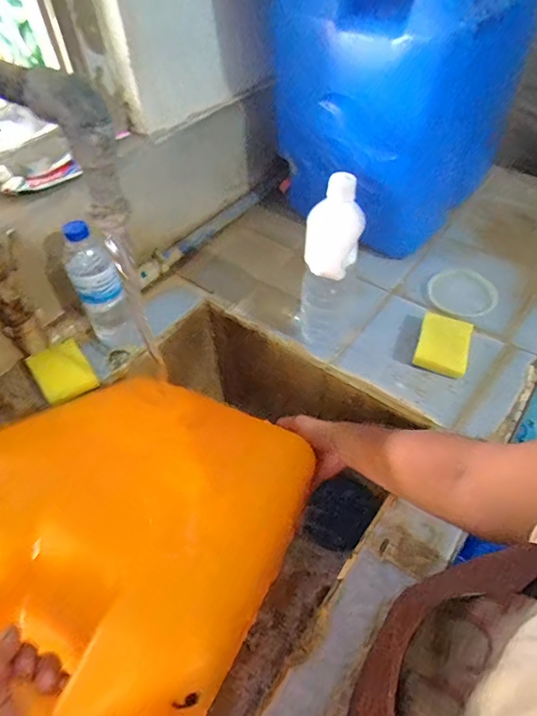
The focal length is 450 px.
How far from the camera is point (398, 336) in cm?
70.3

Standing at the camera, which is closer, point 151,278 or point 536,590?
point 536,590

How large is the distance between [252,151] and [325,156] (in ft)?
0.597

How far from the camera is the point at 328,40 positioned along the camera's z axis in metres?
0.661

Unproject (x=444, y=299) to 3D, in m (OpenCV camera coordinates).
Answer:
(0.295, -0.098, 0.749)

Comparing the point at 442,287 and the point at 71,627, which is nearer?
the point at 71,627

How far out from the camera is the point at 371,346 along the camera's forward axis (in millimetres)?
689

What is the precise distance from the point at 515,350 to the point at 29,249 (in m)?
0.733

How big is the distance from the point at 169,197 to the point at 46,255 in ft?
0.803

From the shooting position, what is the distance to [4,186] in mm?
590

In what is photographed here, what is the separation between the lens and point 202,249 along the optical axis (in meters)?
0.863

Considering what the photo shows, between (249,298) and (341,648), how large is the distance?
52.3 cm

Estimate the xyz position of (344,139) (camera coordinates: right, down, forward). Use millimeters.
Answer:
(123, -352, 721)

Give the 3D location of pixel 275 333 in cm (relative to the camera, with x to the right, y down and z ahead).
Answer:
(1.2, -3.9, 71.5)

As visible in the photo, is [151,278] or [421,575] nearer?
[421,575]

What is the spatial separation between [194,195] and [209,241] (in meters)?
0.088

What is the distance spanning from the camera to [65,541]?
14.45 inches

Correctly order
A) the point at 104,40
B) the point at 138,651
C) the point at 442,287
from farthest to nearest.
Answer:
1. the point at 442,287
2. the point at 104,40
3. the point at 138,651

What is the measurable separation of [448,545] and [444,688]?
0.882ft

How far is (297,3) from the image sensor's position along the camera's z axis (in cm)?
65.9

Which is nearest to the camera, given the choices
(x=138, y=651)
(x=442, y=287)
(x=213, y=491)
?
(x=138, y=651)

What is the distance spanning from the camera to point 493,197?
0.864 meters

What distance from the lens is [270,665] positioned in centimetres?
66.1
